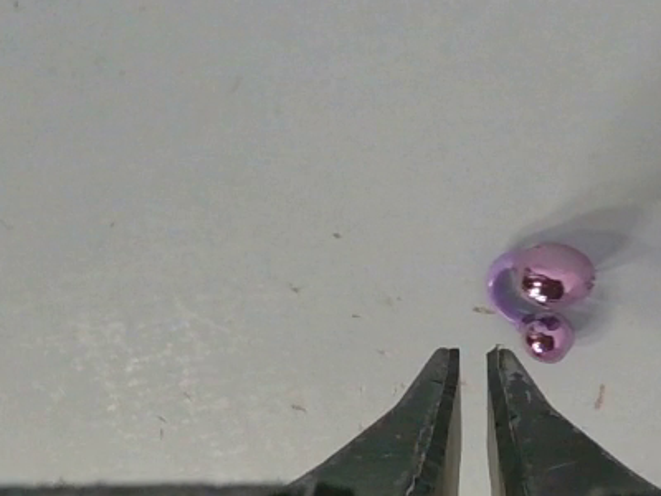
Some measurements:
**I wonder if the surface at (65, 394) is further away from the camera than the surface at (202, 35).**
yes

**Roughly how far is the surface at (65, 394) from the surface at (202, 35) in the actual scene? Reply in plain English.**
I'd say 11.9cm.

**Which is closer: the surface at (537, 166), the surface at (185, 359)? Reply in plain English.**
The surface at (537, 166) is in front.

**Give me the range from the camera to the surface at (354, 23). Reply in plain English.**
About 16.9cm.

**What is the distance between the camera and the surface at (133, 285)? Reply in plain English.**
The camera is 21.3cm from the surface at (133, 285).

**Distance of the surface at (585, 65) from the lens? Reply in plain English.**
About 15.2cm.

